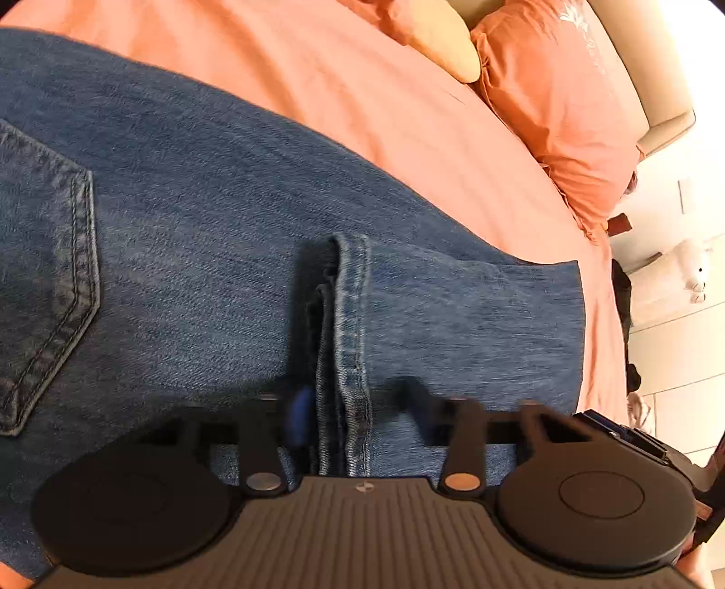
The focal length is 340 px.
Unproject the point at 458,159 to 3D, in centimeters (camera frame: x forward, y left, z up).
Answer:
(35.5, -10.4, 17.8)

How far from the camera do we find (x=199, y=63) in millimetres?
174

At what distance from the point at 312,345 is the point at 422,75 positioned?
0.412 meters

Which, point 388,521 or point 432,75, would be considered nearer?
point 388,521

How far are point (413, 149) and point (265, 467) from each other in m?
0.309

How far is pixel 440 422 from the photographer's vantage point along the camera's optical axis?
98 millimetres

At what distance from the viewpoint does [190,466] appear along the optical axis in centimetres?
6.3

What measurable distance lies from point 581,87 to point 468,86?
37.1 centimetres

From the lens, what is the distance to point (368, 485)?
0.209 ft

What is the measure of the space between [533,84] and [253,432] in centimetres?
80.5

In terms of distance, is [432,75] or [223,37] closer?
[223,37]

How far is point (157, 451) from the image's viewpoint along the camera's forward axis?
65mm

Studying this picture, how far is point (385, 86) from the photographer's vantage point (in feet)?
1.008

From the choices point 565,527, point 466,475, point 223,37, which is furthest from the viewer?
point 223,37

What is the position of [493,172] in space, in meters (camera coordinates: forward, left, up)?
(0.407, -0.168, 0.190)

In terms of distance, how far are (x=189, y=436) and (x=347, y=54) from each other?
0.370 m

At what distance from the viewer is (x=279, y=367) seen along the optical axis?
0.457 ft

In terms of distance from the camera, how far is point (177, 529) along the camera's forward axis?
0.045 meters

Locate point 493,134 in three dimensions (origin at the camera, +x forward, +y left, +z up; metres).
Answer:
(0.455, -0.197, 0.281)

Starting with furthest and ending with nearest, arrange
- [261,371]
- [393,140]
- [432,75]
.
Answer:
[432,75]
[393,140]
[261,371]

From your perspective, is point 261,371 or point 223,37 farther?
point 223,37

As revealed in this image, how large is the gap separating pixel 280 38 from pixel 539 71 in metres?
0.605

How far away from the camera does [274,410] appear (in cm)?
9.7
